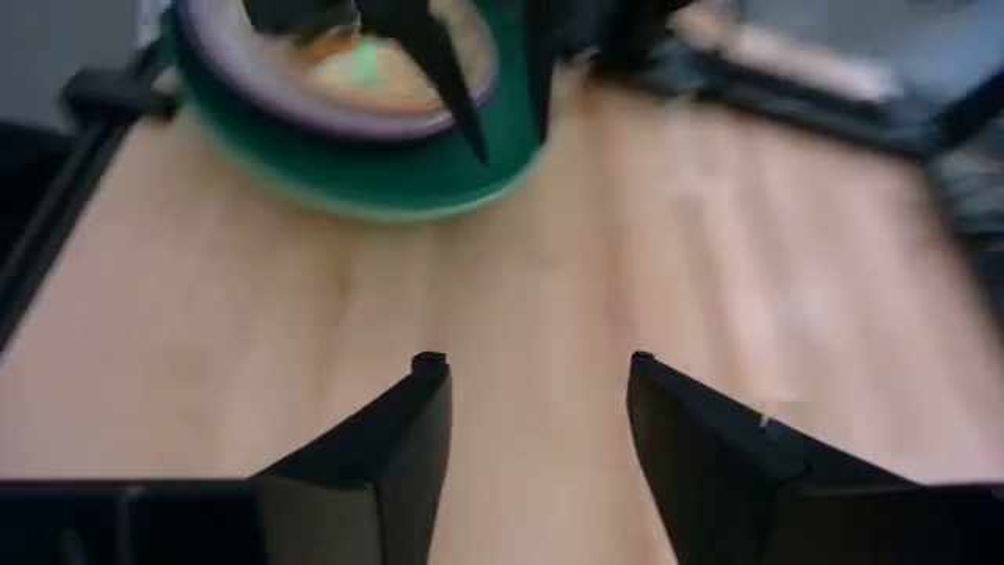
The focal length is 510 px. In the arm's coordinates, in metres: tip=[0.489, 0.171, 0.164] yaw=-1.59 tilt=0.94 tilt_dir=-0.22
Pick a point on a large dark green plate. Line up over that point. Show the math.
Large dark green plate: pixel (363, 174)
Spot straight below the gripper: (425, 503)
Gap right in the picture: about -0.057 m
Gap up in the picture: about 0.173 m
Picture right, in the arm's axes = (cos(yaw), sin(yaw)) = (cos(-1.59), sin(-1.59)) = (-0.019, -1.000)
Picture up, in the arm's axes = (-sin(yaw), cos(yaw)) = (1.000, -0.019)
Move = gap right * picture right + gap up * picture up = -0.057 * (-0.019, -1.000) + 0.173 * (1.000, -0.019) = (0.174, 0.054) m
New position = tip + move = (0.489, 0.171) + (0.174, 0.054) = (0.663, 0.225) m
Length of the move = sqrt(0.174^2 + 0.054^2) = 0.182 m
Lined up already (within 0.02 m)? 0.182 >= 0.02, so no
